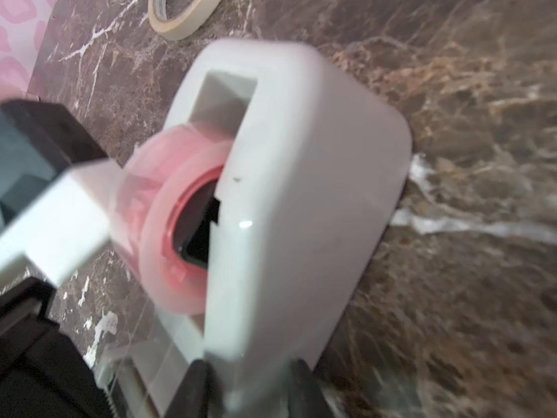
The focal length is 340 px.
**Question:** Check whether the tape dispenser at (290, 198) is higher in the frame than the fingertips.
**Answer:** yep

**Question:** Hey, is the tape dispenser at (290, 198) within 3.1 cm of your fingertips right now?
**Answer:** nope

